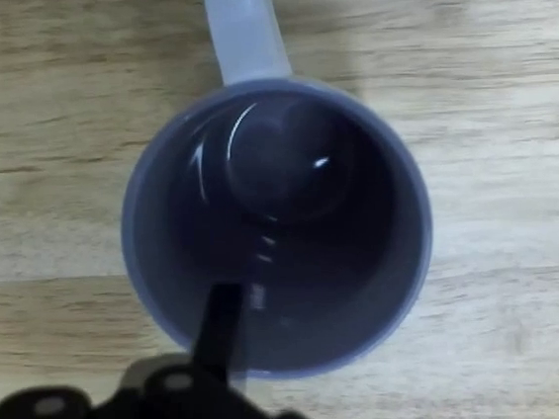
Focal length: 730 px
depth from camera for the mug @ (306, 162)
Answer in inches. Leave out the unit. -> 12.3
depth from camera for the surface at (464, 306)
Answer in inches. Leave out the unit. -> 13.1
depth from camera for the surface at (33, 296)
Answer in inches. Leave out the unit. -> 13.5
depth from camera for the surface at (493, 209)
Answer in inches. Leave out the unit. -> 12.6
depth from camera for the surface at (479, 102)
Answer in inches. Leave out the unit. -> 12.1
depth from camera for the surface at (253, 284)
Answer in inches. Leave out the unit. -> 10.3
